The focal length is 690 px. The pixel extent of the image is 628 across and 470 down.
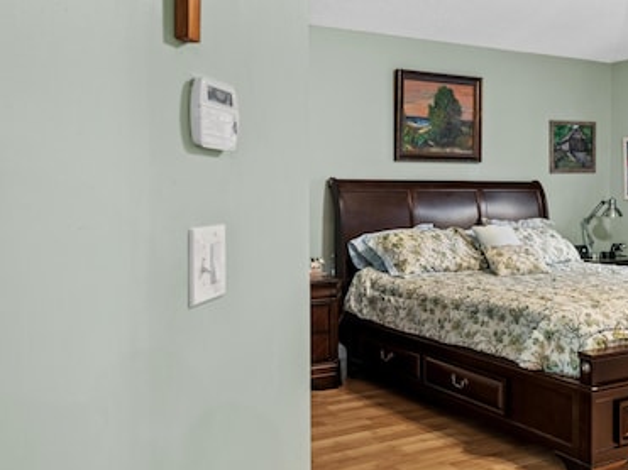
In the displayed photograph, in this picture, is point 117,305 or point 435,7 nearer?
point 117,305

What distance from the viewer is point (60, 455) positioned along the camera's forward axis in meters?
0.69

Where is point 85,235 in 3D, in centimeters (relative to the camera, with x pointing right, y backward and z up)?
(-24, -72, 0)

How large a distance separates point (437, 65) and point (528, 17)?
78 centimetres

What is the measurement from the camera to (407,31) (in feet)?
17.1

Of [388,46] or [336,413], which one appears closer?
[336,413]

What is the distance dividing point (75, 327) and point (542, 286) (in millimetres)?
3568

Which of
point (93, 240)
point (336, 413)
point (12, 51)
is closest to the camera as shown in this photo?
point (12, 51)

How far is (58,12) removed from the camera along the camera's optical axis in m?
0.67

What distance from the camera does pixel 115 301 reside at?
30.7 inches

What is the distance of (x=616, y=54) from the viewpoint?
5988 millimetres

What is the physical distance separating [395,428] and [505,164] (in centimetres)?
291

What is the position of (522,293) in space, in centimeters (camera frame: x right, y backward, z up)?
(111, -364, -31)

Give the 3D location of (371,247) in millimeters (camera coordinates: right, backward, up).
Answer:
(404, -4793, -86)

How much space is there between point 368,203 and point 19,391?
4483mm

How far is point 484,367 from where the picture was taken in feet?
11.5

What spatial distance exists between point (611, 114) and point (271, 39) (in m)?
5.86

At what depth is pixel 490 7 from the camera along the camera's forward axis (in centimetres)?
497

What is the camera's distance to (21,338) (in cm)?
63

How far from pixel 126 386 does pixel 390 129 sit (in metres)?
4.64

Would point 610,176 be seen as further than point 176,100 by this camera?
Yes

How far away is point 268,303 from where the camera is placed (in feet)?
3.99

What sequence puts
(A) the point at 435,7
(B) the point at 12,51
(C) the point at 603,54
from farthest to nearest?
(C) the point at 603,54 → (A) the point at 435,7 → (B) the point at 12,51
